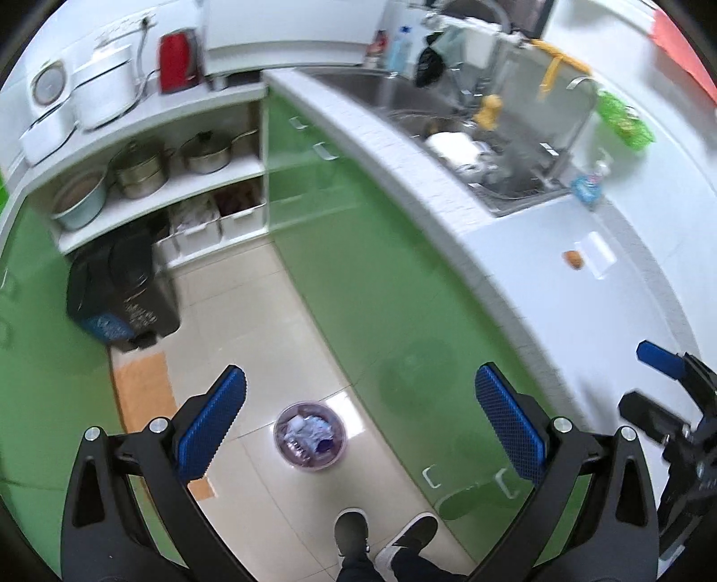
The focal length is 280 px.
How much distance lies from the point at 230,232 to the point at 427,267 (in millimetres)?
1035

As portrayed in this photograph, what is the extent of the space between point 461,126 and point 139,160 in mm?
1086

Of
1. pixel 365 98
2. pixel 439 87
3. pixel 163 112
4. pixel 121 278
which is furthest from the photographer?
pixel 365 98

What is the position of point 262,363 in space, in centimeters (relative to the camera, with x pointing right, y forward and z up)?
(-36.2, 98.2, -28.1)

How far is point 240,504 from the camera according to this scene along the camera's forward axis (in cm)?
66.9

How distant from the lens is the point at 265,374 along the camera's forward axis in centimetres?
96.1

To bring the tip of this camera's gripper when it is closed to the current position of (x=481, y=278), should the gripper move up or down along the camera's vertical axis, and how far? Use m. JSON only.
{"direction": "up", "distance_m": 0.048}

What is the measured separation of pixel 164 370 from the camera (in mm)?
870

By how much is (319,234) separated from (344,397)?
61.2 cm

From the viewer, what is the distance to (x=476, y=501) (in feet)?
1.56

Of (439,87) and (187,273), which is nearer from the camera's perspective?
(439,87)

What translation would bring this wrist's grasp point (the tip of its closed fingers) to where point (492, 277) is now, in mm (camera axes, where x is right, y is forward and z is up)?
(146, 143, 48)

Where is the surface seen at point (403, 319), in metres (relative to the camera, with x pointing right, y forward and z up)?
(0.082, 0.485, -0.052)

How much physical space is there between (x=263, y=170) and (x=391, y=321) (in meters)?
0.81

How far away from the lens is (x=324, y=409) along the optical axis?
0.78 meters

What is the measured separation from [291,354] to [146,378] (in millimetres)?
639

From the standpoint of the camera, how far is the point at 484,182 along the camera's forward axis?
1.520 feet

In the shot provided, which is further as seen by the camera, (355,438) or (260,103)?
(355,438)

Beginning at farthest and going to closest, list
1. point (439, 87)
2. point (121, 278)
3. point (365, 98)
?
1. point (365, 98)
2. point (439, 87)
3. point (121, 278)

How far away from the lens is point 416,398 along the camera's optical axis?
54.8 cm

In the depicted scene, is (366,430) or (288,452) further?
(366,430)

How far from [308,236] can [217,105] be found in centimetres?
52.3

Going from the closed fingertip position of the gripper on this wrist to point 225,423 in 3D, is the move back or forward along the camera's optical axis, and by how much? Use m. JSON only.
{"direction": "back", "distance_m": 0.044}

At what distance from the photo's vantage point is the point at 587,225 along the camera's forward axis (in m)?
0.43

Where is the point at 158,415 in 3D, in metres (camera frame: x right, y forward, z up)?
(-0.761, 0.766, -0.478)

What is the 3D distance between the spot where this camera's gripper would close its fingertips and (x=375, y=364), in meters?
0.58

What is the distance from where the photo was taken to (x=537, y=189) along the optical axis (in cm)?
47.6
